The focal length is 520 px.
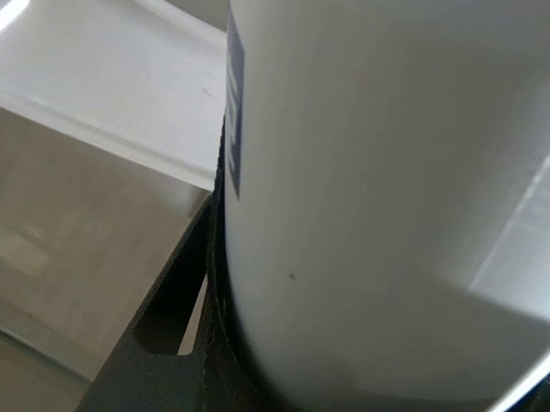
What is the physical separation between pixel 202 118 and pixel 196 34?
0.037m

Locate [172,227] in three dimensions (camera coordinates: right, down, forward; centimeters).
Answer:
(-5.4, 1.1, 27.7)

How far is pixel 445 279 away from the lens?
49 millimetres

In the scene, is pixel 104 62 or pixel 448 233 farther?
pixel 104 62

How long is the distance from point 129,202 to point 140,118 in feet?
0.157

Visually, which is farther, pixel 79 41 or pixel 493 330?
pixel 79 41

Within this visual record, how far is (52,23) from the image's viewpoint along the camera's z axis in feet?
0.772

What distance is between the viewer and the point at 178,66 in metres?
0.238

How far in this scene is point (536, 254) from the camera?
0.048 m

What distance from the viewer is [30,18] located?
0.769 feet

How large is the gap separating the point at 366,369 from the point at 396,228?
0.022 m

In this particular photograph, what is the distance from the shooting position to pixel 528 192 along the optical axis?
4.4cm

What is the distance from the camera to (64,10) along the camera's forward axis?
0.234m

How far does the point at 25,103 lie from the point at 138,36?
6.1 centimetres

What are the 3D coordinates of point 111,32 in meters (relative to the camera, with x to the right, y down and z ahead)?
(-0.072, -0.076, 0.237)

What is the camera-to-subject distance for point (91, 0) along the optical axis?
0.236 m

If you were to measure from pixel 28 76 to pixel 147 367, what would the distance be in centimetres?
20.6

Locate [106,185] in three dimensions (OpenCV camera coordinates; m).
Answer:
(-0.085, -0.011, 0.267)

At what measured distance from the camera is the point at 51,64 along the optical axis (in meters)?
0.240

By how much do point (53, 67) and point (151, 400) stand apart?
0.680ft

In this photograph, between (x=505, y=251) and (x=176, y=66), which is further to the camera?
(x=176, y=66)
